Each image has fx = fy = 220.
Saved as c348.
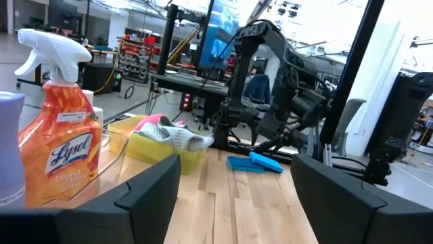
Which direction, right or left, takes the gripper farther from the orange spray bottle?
Right
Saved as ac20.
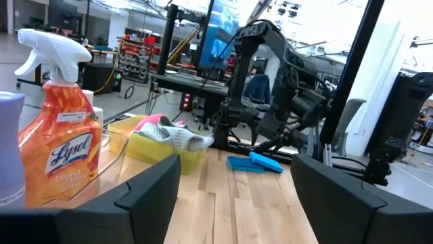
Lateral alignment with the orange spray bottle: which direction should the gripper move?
Left
